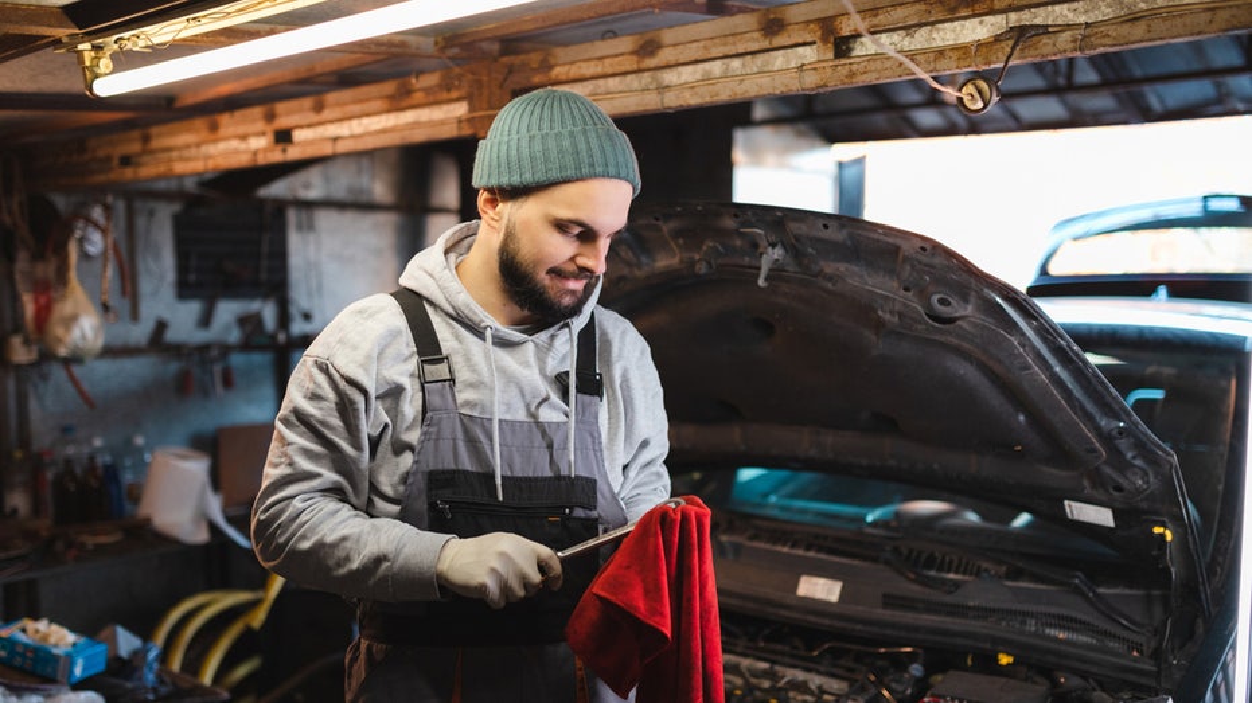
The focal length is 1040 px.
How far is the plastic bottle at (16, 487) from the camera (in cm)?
558.6
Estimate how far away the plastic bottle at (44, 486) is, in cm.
563.7
